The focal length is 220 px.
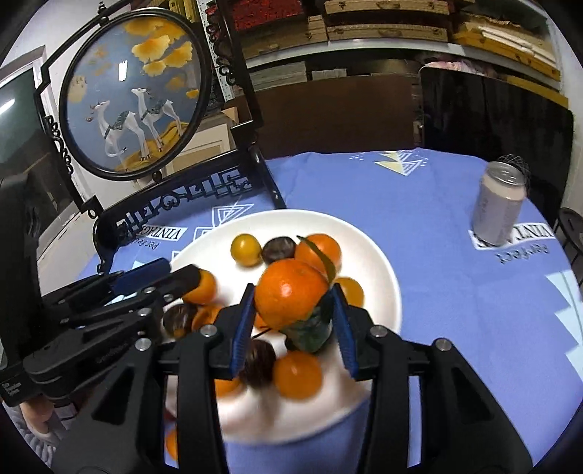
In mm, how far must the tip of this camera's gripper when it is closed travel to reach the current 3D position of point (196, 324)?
102

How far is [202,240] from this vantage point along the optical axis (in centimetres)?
27.4

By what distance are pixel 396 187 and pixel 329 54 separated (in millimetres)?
844

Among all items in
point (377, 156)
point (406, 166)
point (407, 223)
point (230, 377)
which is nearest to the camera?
point (230, 377)

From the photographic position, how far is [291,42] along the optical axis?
712mm

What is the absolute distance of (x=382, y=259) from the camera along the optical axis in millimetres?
192

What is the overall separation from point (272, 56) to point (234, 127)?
773 mm

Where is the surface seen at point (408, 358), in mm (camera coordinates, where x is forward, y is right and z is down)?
(65, 43, 47)

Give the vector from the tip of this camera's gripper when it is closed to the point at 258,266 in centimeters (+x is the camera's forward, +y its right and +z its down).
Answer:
(12.8, -3.9, 0.5)

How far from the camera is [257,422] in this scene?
119 mm

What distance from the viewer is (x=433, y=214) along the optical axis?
26.2 centimetres

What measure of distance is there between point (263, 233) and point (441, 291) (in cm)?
21.9

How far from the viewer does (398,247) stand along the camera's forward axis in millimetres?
239

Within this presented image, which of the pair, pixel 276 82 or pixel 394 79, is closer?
pixel 394 79

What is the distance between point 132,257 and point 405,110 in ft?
3.420

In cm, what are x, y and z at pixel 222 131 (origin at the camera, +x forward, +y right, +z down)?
(102.0, -35.4, -50.7)

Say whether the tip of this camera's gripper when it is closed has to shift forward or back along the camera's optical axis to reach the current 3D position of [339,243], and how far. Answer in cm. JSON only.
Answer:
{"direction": "forward", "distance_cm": 10.7}

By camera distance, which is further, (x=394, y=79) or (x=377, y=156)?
(x=394, y=79)

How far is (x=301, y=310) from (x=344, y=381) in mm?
90

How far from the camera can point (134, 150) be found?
291 millimetres

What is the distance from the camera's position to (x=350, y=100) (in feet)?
2.670

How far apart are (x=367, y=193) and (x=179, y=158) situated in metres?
1.225

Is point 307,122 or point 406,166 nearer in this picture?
point 406,166

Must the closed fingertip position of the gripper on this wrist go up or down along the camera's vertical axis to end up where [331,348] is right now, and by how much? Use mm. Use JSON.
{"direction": "down", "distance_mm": 60}

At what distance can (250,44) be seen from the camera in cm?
74.2

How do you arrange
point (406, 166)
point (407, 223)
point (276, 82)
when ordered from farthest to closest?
point (276, 82)
point (406, 166)
point (407, 223)

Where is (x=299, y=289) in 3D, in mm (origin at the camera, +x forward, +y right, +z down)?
(101, 4, 27)
